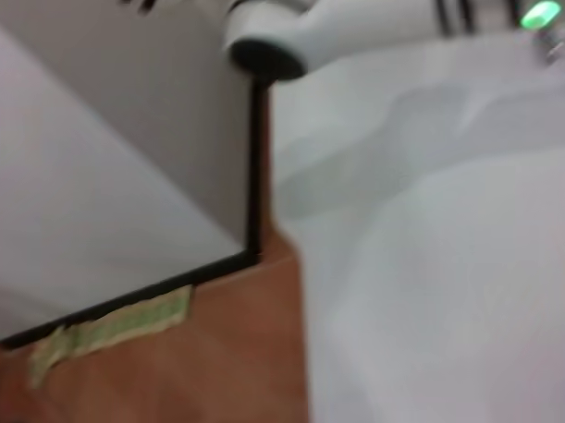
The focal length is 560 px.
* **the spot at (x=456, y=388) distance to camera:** 29.6 cm
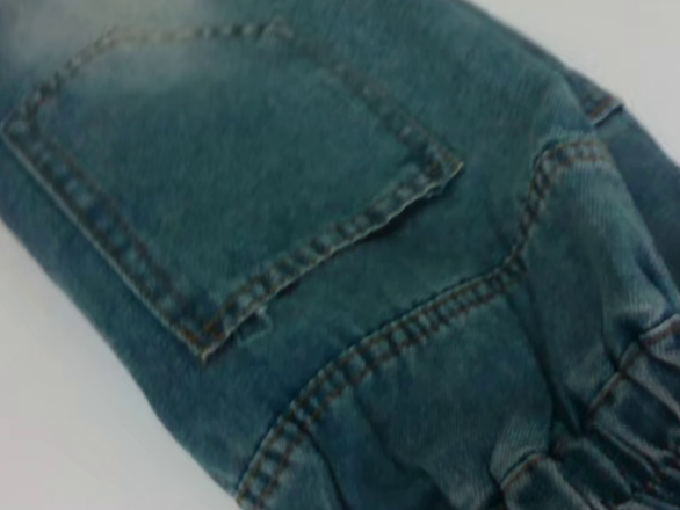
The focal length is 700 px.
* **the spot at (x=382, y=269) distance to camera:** 24.7 cm
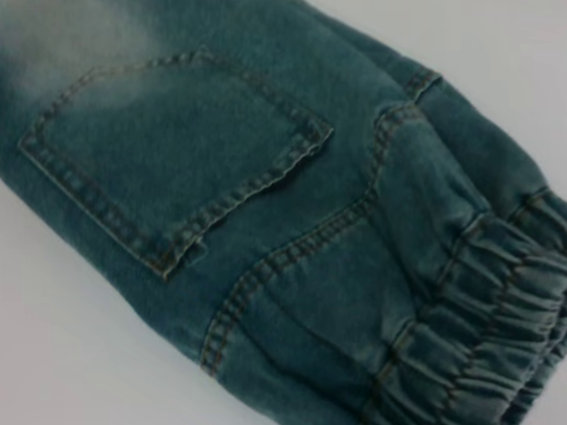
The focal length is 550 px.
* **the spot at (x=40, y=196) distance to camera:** 31.5 cm
